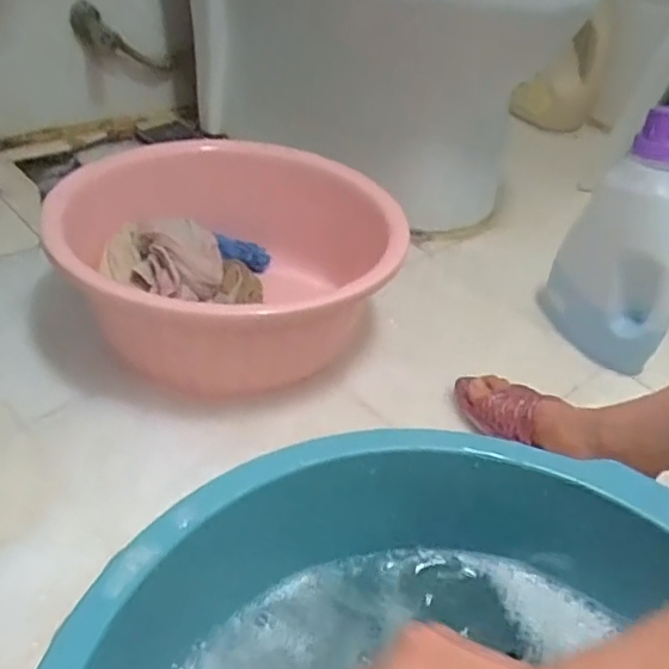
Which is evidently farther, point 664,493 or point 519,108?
point 519,108

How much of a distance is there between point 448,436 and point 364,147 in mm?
839

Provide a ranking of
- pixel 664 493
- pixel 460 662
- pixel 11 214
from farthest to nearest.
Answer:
1. pixel 11 214
2. pixel 664 493
3. pixel 460 662

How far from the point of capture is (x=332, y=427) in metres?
0.691

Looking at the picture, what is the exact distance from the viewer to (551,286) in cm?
85.2

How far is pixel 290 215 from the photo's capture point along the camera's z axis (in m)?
0.884

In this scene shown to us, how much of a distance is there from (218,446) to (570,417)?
337mm

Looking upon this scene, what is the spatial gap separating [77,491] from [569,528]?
411 mm

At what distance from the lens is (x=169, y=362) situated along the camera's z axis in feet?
2.193

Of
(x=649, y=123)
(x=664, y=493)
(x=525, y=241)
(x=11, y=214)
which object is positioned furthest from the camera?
(x=525, y=241)

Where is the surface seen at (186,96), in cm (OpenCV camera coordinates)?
(-26.8, -43.4, 123.4)

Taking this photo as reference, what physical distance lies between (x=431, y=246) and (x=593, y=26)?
52.4cm

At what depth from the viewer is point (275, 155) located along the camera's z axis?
0.829 metres

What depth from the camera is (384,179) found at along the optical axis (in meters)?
1.257

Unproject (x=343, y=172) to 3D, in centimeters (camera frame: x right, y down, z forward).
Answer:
(1.1, -20.2, 84.7)

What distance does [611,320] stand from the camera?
30.92 inches

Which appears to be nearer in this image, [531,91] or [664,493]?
[664,493]

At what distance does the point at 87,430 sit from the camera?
652 millimetres

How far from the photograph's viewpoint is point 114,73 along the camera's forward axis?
117.5 cm

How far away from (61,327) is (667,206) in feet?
2.134

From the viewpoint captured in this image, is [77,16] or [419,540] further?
[77,16]

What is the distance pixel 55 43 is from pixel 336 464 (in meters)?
1.017

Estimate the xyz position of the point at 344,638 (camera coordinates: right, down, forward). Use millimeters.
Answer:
(6, 186, 416)
